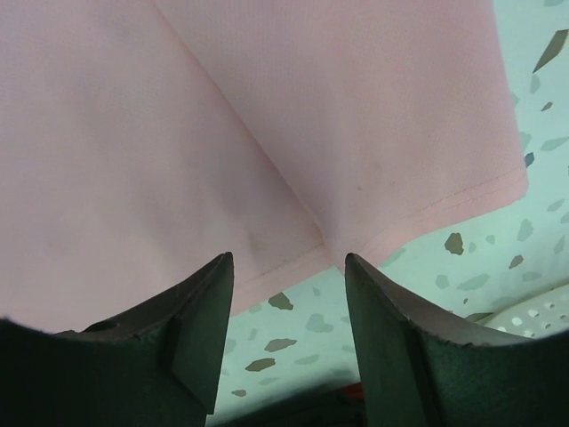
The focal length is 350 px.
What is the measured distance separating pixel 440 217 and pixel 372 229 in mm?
35

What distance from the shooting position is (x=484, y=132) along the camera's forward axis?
158 millimetres

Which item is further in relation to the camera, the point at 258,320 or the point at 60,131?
the point at 258,320

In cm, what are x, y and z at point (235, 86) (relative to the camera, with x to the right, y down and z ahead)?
(-2.2, -5.2, 13.7)

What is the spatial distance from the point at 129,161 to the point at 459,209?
15.7 centimetres

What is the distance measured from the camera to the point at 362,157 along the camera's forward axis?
6.26 inches

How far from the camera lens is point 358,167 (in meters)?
0.16

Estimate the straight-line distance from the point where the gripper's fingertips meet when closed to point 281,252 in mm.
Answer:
37

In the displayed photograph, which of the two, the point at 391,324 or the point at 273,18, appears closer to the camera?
the point at 391,324

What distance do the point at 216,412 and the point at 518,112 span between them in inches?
10.68

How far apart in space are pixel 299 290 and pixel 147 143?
4.50 inches

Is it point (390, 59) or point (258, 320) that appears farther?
point (258, 320)

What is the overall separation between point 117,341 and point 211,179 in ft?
0.36

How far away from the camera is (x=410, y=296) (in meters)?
0.10

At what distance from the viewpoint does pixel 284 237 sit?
0.18m

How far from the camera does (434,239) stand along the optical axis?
19.9 centimetres

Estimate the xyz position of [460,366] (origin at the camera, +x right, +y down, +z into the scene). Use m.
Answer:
(0.024, 0.021, 0.049)

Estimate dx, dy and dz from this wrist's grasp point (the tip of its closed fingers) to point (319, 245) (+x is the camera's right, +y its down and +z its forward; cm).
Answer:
(1.6, -0.3, 3.8)

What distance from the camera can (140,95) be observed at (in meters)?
0.13

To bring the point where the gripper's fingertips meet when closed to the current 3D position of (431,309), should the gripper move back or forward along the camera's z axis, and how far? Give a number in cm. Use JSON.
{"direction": "back", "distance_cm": 6.2}

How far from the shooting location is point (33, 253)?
16.2 centimetres

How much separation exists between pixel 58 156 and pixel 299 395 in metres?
0.23

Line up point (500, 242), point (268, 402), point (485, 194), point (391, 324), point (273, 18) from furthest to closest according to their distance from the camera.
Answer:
point (268, 402)
point (500, 242)
point (485, 194)
point (273, 18)
point (391, 324)

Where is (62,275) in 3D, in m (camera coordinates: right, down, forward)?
(-0.114, 0.028, 0.172)

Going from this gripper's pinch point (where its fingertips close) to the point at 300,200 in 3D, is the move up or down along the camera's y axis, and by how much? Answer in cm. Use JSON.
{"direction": "up", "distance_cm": 2.7}

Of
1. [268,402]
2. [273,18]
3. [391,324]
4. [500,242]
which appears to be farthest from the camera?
[268,402]

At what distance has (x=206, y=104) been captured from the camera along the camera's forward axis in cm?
13.9
